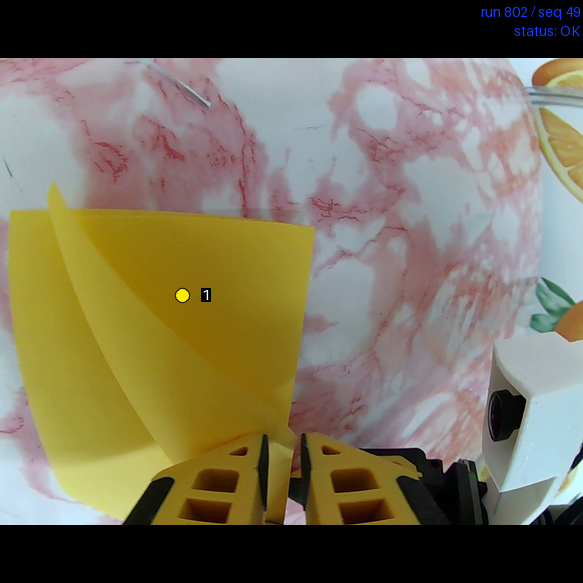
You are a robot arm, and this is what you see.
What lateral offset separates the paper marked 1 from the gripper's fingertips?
2.3 centimetres to the left
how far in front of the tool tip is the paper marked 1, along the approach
1.6 centimetres
